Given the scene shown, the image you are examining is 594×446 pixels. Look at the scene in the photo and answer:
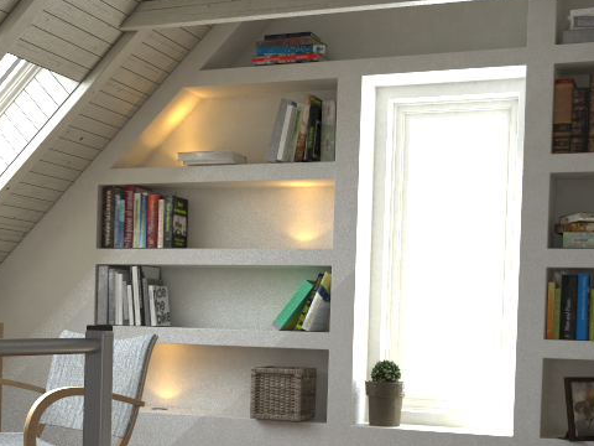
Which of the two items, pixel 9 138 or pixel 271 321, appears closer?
pixel 9 138

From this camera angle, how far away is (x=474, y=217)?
14.5ft

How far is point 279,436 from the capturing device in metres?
4.20

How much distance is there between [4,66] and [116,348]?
1.29m

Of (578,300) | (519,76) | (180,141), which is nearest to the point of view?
(578,300)

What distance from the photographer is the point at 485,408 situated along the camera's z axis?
4.24 metres

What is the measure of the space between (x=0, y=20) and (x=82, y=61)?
52cm

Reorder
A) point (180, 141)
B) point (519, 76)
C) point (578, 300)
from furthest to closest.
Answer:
point (180, 141)
point (519, 76)
point (578, 300)

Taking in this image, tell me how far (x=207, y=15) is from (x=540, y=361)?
1685 millimetres

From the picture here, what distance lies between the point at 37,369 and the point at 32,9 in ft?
5.66

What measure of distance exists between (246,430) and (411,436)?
66 centimetres

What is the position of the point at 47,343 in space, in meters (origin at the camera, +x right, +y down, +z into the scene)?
(-0.34, 0.16, 1.47)

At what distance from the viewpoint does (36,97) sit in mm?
4131

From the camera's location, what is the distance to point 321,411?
437 centimetres

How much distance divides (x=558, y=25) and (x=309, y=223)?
1.18 m

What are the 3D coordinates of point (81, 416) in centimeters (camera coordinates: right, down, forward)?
(-70, 63, 345)

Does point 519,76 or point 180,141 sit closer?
point 519,76

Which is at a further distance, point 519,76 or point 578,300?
point 519,76

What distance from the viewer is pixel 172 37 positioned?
4302mm

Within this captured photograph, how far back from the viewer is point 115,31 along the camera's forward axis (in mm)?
3994

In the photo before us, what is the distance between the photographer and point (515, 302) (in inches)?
164

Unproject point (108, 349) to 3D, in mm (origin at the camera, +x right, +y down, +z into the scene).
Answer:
(-284, 190, 1617)

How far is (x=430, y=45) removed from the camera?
14.3 ft
